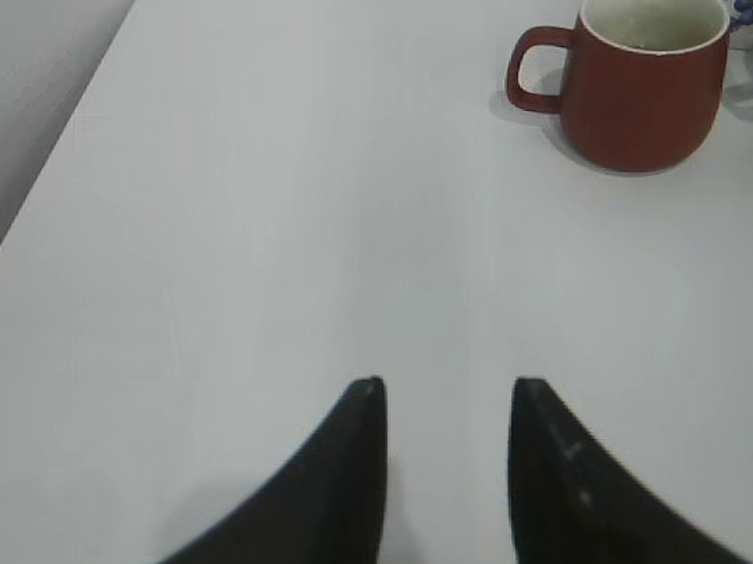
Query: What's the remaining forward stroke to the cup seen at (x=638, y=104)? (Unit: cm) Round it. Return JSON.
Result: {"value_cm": 27}
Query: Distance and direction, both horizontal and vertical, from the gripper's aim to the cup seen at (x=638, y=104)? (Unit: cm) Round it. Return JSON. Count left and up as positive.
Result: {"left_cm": -11, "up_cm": 1}
